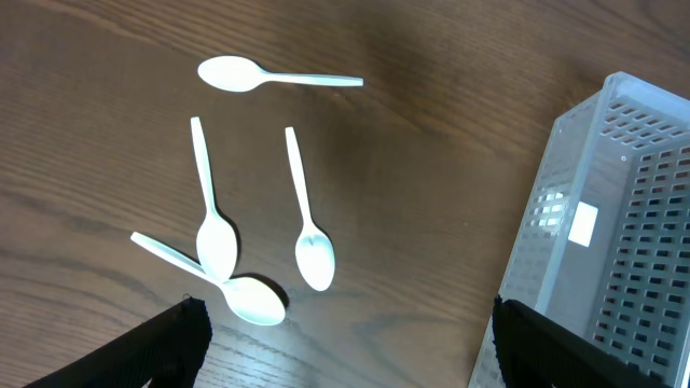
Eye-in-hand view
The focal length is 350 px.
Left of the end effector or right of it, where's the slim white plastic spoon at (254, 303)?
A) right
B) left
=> B)
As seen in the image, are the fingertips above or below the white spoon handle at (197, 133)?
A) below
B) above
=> A)
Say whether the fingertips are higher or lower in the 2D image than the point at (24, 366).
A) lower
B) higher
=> B)
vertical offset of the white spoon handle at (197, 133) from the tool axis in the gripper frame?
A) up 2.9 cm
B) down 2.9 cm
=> B)
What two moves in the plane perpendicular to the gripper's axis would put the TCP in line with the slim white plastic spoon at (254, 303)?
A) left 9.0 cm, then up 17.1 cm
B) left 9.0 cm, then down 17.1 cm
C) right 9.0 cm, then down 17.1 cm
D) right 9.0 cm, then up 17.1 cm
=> B)
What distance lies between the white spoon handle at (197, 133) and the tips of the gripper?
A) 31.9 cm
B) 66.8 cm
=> A)
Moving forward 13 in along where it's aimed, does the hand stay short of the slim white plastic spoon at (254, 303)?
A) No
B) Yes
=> A)
